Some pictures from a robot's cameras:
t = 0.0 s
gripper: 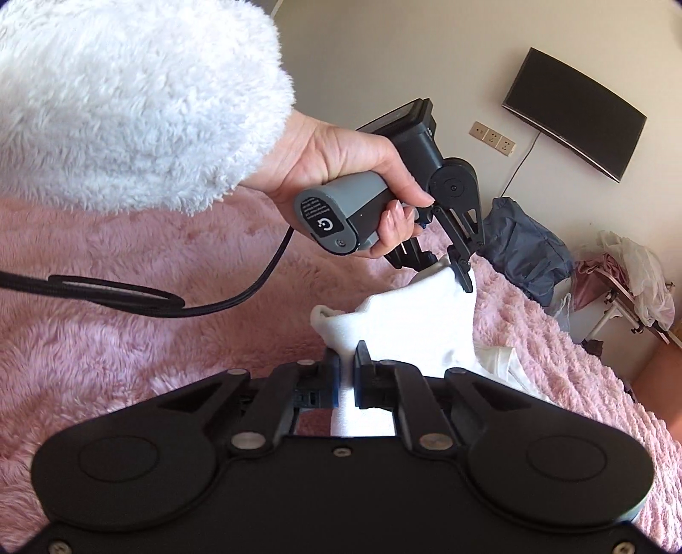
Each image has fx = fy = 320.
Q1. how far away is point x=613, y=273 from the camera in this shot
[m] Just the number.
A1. 1.014

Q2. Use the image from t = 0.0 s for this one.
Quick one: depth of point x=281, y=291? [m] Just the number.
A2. 0.324

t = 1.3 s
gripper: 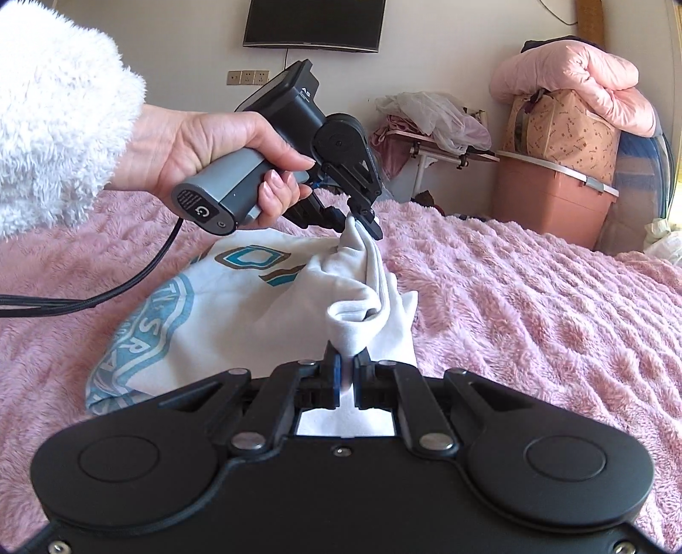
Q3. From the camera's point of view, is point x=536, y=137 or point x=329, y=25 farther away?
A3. point x=329, y=25

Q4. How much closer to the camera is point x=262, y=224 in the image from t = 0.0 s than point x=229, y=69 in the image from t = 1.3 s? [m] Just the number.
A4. 1.062

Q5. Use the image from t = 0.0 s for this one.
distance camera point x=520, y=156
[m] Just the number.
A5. 1.425

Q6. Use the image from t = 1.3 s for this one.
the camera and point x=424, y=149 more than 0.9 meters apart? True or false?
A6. true

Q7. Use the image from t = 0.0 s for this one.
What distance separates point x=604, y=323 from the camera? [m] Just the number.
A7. 1.121

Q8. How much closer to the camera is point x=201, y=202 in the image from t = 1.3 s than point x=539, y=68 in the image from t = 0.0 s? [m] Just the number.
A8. 0.985

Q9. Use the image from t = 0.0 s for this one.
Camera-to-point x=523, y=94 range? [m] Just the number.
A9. 1.258

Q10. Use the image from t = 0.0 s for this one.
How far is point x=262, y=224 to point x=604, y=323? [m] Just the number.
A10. 1.556

